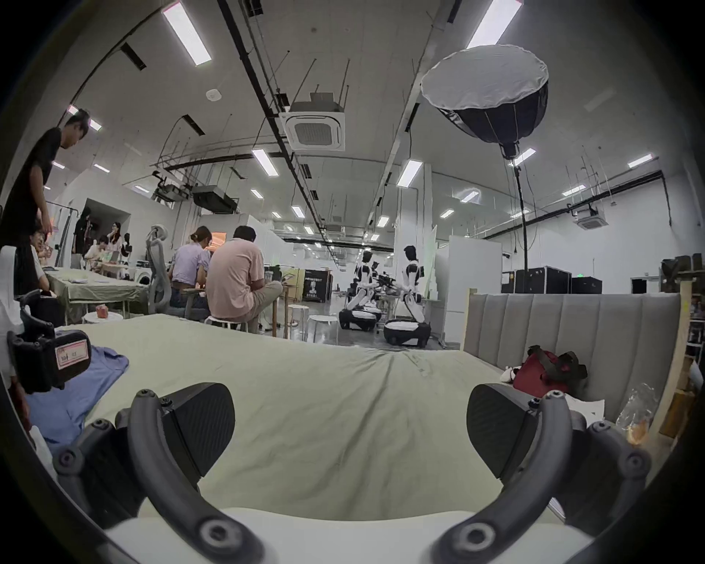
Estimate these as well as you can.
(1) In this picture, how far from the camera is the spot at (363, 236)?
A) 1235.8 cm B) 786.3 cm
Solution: B) 786.3 cm
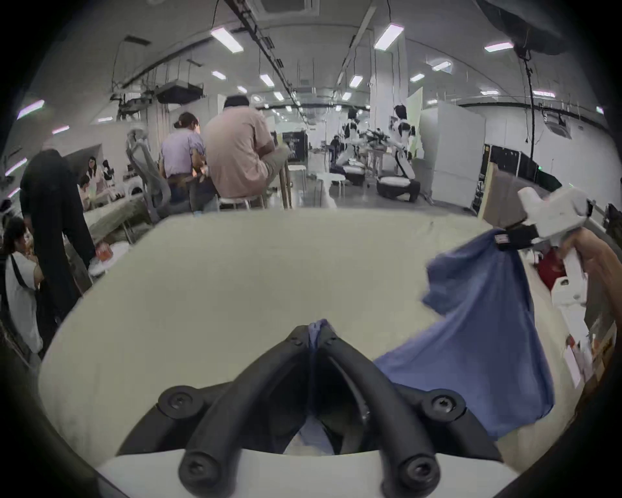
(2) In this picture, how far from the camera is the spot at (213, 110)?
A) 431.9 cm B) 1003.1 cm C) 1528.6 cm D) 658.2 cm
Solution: A) 431.9 cm
